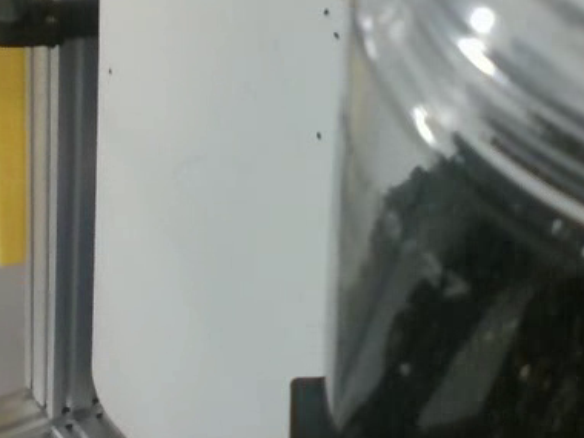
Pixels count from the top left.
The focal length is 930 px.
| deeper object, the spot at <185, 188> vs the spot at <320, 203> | spot at <185, 188> |
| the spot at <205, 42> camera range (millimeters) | 456 |
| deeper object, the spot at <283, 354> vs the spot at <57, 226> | spot at <57, 226> |
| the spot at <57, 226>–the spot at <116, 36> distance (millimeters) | 237 |
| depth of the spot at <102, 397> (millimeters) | 623 |
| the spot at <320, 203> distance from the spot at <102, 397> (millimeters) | 283 |
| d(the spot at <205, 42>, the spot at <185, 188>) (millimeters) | 82 |
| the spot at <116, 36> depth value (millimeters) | 518 |
